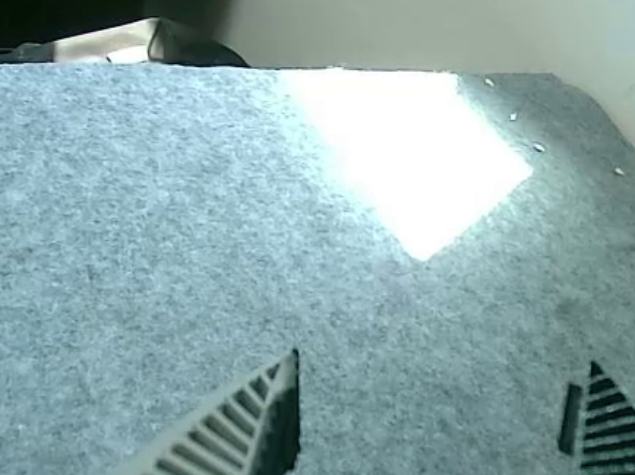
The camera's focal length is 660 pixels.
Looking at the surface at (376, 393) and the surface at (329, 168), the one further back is the surface at (329, 168).
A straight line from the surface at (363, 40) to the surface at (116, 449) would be 30.5 inches long.
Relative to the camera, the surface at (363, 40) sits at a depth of 36.2 inches.
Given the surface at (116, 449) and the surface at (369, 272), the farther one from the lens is the surface at (369, 272).
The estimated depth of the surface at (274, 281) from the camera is 12.6 inches.
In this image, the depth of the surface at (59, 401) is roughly 9.8 inches.
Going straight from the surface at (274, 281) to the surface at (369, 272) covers 2.1 inches.
